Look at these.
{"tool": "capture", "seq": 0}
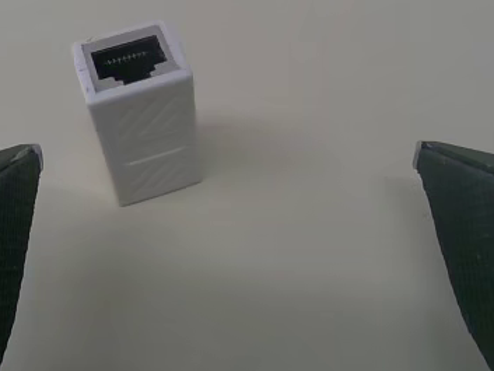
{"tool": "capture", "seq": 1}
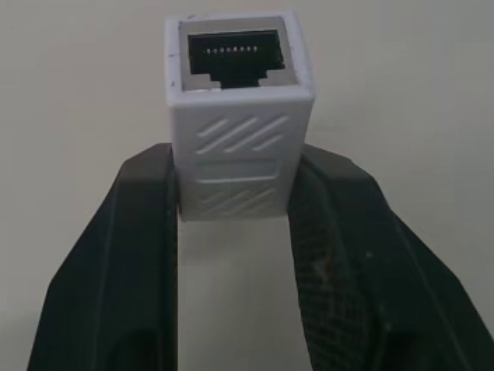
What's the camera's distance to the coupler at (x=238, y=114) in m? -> I'd estimate 0.080 m.
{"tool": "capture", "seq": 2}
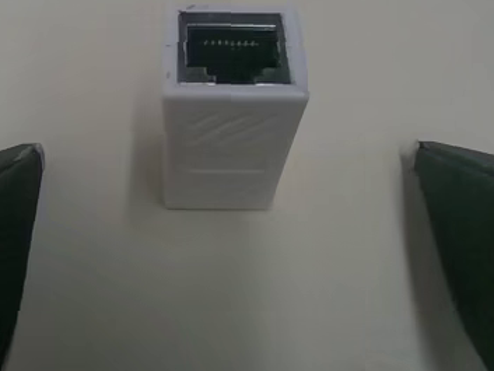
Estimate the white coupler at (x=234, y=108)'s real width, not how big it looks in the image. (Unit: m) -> 0.020 m
